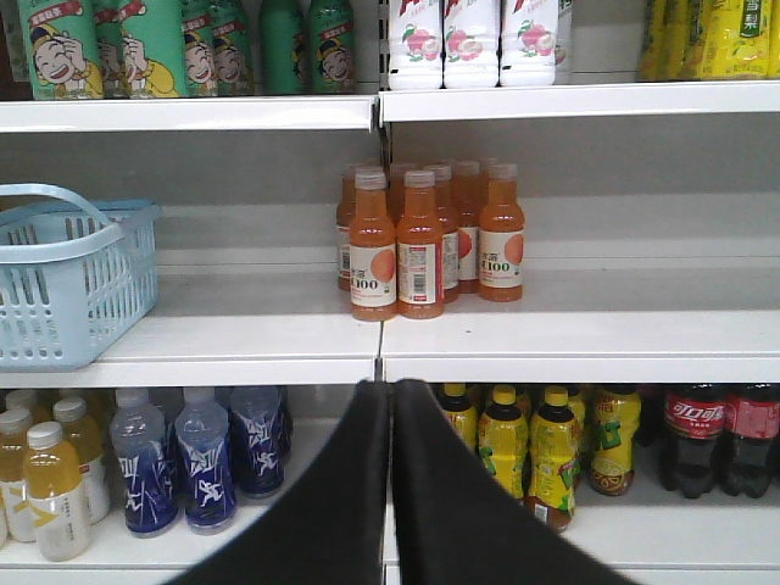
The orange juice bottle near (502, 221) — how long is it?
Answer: It measures roughly 19.3 centimetres.
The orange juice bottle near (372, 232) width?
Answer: I'd estimate 5.8 centimetres.
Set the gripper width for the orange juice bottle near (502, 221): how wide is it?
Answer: I'd put it at 5.9 centimetres.
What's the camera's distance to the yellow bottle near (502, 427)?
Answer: Looks like 80.2 centimetres.
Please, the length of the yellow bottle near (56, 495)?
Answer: It's about 18.7 centimetres long.
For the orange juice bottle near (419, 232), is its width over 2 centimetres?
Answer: yes
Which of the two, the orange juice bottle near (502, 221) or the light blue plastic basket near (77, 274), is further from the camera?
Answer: The orange juice bottle is further away.
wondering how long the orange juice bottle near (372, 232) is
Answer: It measures roughly 19.8 centimetres.
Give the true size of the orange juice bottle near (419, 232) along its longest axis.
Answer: 19.6 centimetres or so.
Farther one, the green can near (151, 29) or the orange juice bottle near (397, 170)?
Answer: The orange juice bottle.
